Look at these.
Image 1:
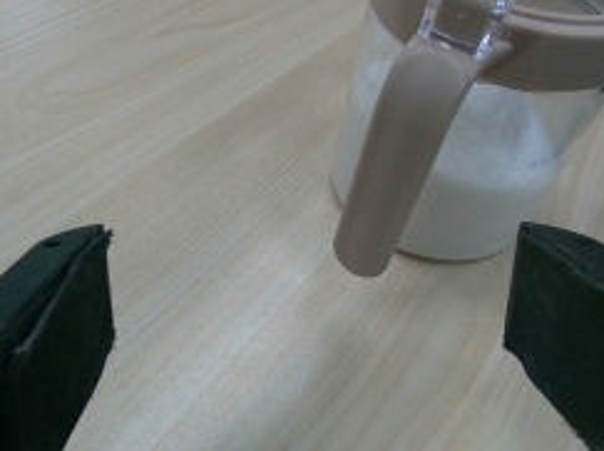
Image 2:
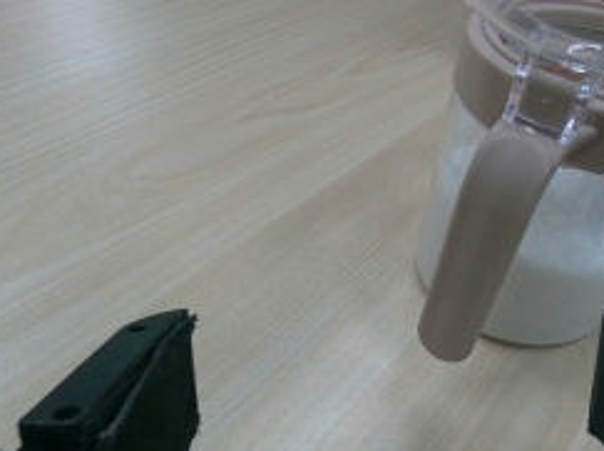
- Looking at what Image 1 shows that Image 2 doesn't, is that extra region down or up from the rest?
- down
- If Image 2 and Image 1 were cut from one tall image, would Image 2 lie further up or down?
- up
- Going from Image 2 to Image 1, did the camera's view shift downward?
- yes
